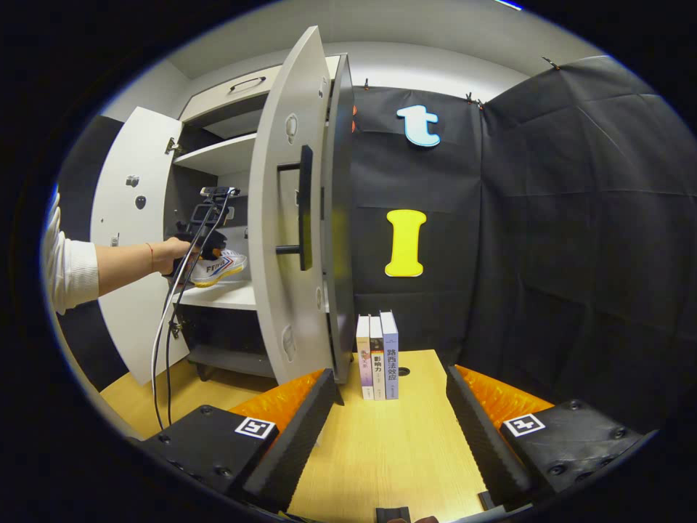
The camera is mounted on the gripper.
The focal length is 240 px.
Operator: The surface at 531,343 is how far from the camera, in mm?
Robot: Depth: 605 mm.
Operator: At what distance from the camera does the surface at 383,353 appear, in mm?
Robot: About 548 mm from the camera.
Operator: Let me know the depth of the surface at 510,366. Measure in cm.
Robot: About 69.3 cm.
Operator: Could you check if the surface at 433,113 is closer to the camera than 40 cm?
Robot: Nope
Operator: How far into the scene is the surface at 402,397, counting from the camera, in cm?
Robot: It's roughly 57.0 cm from the lens.
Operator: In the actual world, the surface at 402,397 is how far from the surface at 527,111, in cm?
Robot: Estimated: 126.8 cm.
